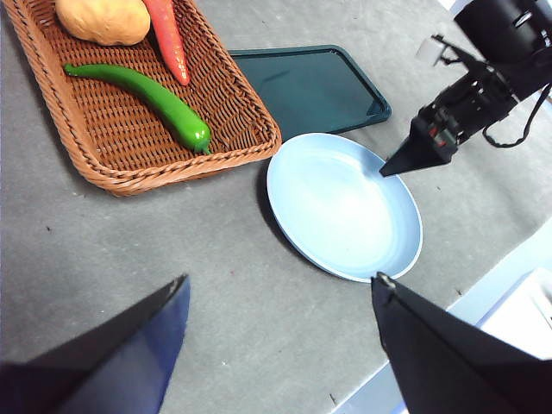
**Approach-axis distance from fingertips to the pepper @ column 186, row 127, please.**
0.274 m.

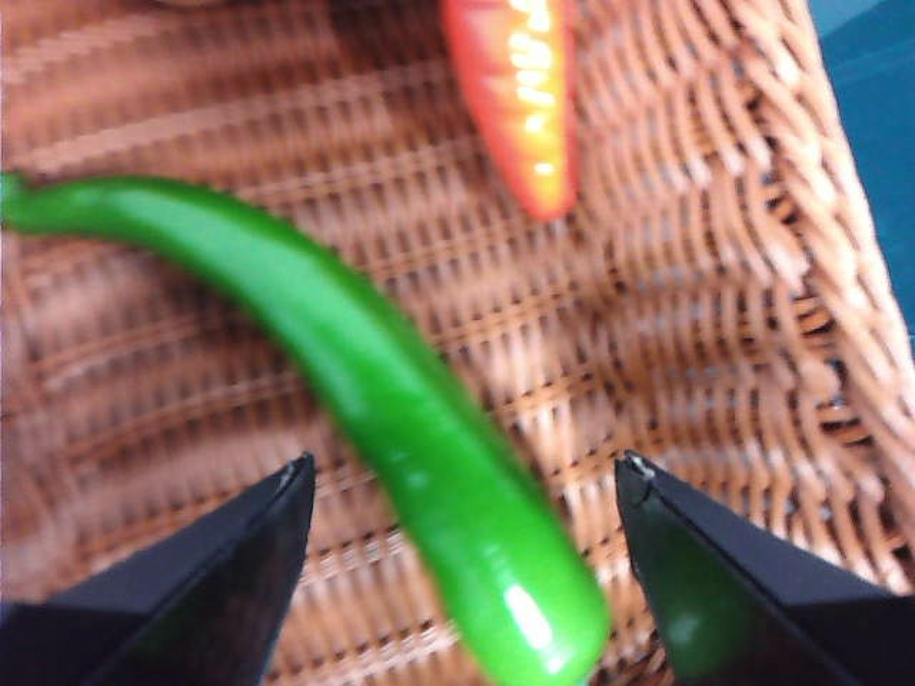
**Approach-axis distance from fingertips to the wicker basket @ column 704, row 322, please.**
0.017 m.

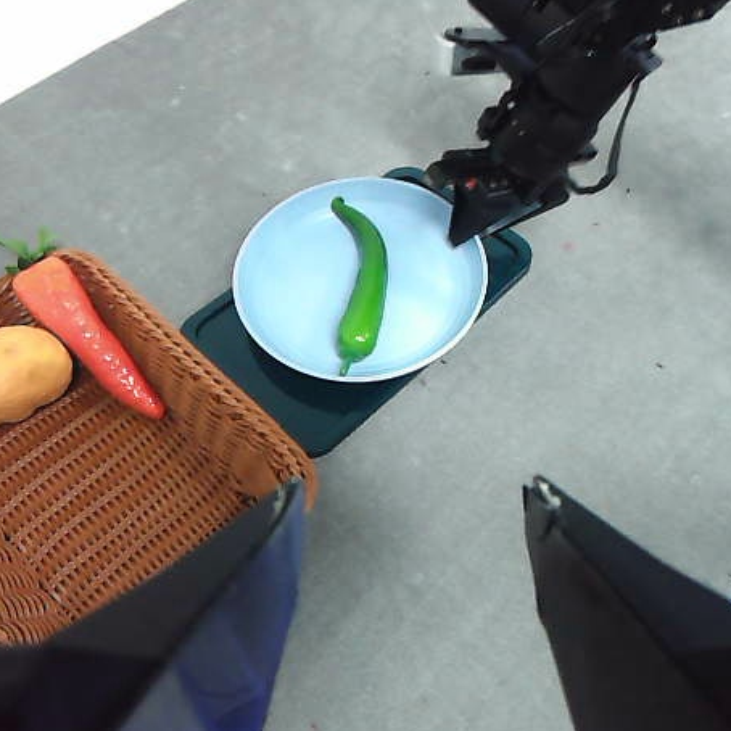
**Approach-axis distance from fingertips to the glossy green elongated pepper @ column 363, row 318, please.**
0.416 m.

